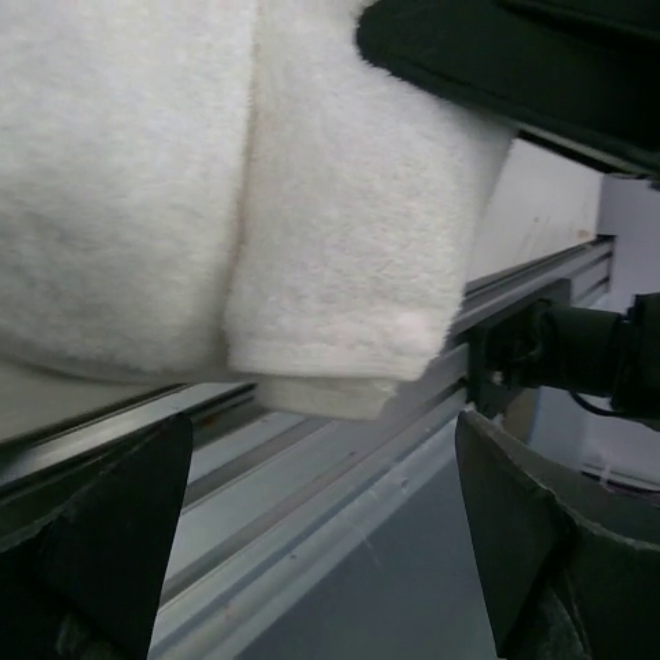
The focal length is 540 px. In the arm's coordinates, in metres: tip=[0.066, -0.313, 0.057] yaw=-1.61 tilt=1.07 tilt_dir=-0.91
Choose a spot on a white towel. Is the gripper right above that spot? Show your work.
White towel: at (371, 172)
Where the gripper would land: (211, 388)
Error right in the picture ≈ 0.003 m
Error up in the picture ≈ 0.066 m
Picture right, in the arm's axes = (cos(yaw), sin(yaw)) = (cos(-1.61), sin(-1.61)) = (-0.039, -0.999)
Picture up, in the arm's axes = (-sin(yaw), cos(yaw)) = (0.999, -0.039)
Move = error right × picture right + error up × picture up = 0.003 × (-0.039, -0.999) + 0.066 × (0.999, -0.039) = (0.066, -0.006) m
New position = tip + move = (0.066, -0.313) + (0.066, -0.006) = (0.132, -0.319) m
Length of the move = √(0.066² + (-0.006)²) = 0.066 m
Lined up (within 0.02 m)? 0.066 ≥ 0.02, so no
